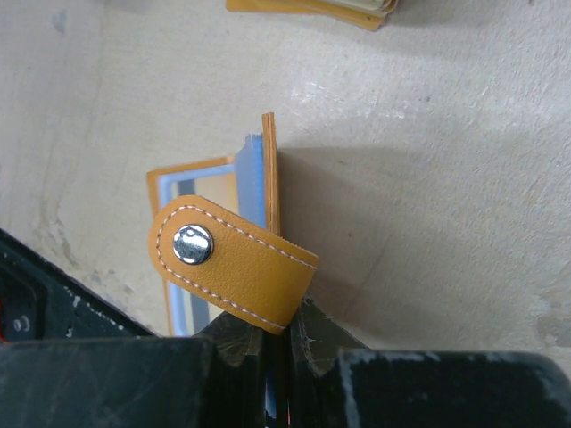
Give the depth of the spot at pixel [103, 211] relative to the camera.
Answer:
261mm.
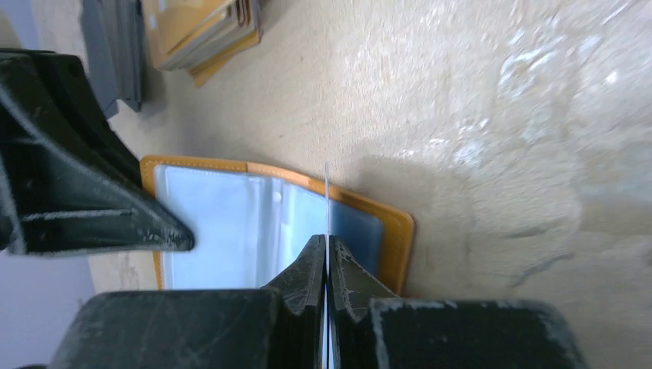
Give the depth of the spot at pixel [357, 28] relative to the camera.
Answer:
142mm.
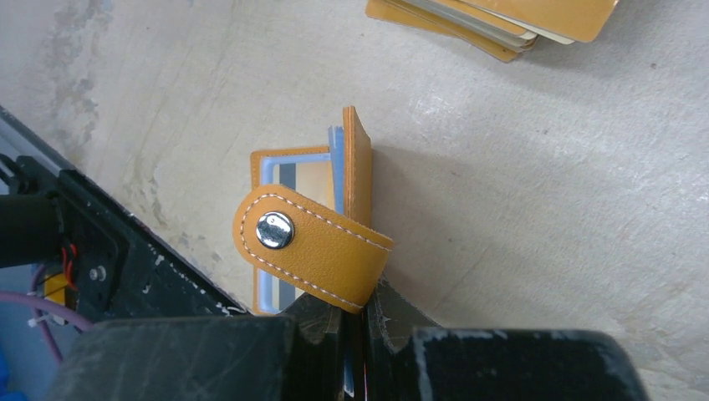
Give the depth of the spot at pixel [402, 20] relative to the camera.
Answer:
179mm.
